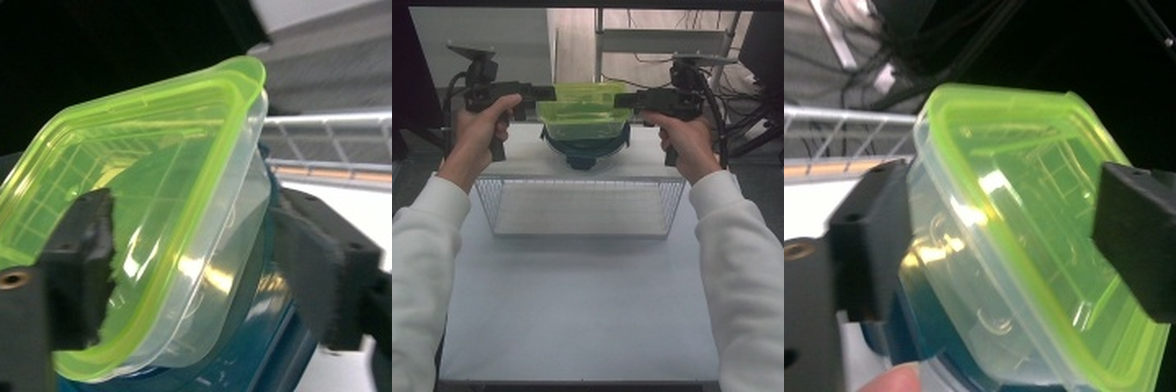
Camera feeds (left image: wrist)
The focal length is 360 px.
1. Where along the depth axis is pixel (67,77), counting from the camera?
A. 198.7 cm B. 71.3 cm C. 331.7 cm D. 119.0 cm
D
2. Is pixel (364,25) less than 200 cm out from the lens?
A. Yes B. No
A
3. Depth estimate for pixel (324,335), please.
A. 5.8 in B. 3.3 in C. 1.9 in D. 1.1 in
B
